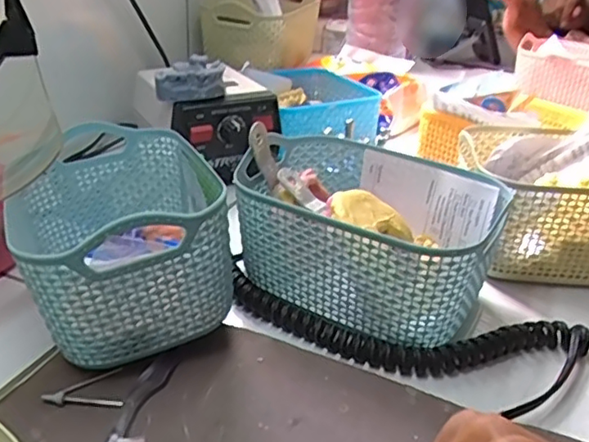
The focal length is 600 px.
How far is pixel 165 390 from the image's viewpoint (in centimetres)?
33.0

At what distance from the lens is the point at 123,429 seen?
0.985 feet

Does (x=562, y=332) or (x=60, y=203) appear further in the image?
(x=60, y=203)

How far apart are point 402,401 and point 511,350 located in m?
0.088

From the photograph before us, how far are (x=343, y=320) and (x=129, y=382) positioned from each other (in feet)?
0.434

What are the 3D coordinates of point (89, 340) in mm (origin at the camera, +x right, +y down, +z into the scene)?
(-108, 63, 316)

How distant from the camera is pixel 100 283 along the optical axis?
0.299 m

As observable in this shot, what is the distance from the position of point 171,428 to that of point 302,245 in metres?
0.128

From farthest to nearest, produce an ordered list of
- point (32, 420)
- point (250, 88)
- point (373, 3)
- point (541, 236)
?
point (373, 3)
point (250, 88)
point (541, 236)
point (32, 420)

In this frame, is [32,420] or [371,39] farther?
[371,39]

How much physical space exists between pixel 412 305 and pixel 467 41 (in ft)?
2.710

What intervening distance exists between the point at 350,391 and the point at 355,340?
0.036 metres

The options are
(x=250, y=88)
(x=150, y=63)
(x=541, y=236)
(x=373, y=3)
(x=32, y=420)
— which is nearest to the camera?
(x=32, y=420)

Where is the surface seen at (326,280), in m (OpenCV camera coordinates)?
(0.020, 0.036, 0.366)

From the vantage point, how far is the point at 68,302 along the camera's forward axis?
29.9 centimetres

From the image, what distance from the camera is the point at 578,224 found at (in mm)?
410

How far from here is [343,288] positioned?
36.2 centimetres

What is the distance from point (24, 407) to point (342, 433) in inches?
6.59

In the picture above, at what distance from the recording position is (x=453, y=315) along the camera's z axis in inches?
13.86

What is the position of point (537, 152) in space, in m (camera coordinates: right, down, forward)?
(0.202, -0.057, 0.501)

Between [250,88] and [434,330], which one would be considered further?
[250,88]

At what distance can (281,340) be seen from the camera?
0.380 metres

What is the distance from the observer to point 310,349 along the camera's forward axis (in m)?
0.371
